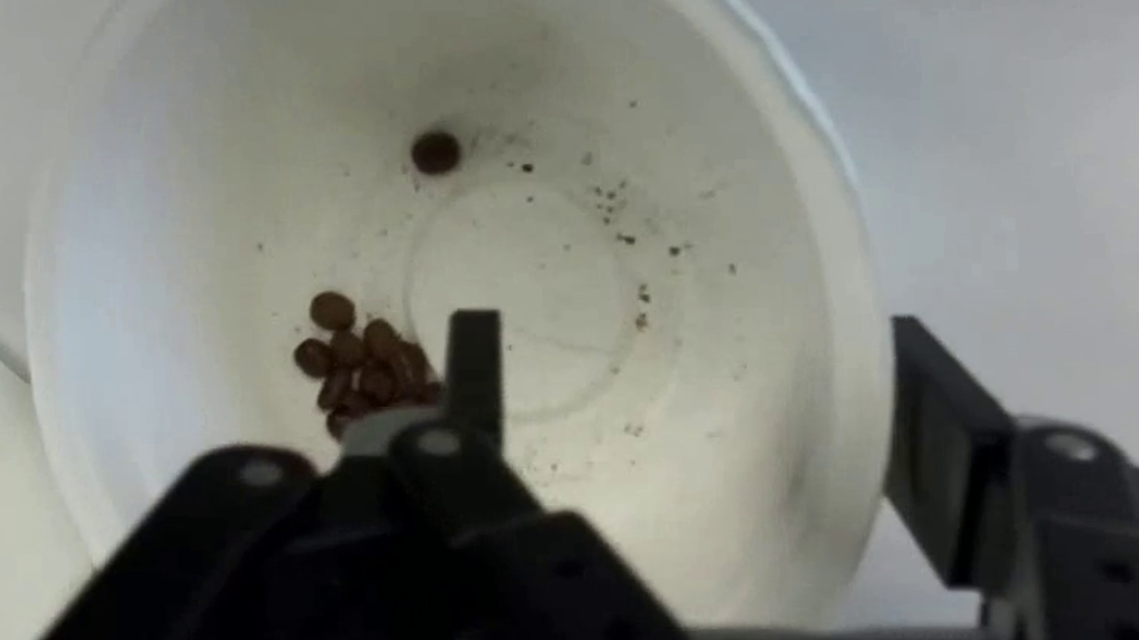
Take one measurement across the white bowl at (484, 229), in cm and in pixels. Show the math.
Actual size ≈ 12.4 cm
Opposite edges: (47, 183), (869, 271)
Size in pixels = √((869 - 47)² + (271 - 183)²) = 827 px
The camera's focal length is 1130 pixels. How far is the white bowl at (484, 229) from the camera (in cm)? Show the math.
Distance = focal length × actual size / size in pixels = 1130 × 12.4 / 827 = 16.9 cm
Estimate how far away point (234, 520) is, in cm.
10.8
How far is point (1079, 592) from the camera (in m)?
0.092
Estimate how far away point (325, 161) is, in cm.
20.3
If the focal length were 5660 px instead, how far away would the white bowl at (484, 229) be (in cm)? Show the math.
Distance = focal length × actual size / size in pixels = 5660 × 12.4 / 827 = 84.9 cm
